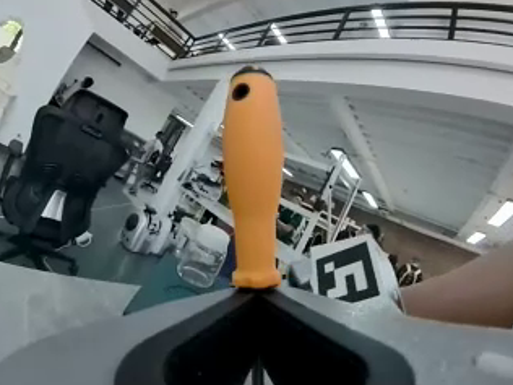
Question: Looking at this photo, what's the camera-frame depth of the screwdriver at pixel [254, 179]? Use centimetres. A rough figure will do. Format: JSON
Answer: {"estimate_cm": 11}

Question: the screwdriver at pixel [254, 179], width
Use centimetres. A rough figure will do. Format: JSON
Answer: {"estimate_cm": 3}

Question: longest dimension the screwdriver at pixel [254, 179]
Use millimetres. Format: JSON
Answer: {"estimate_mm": 104}

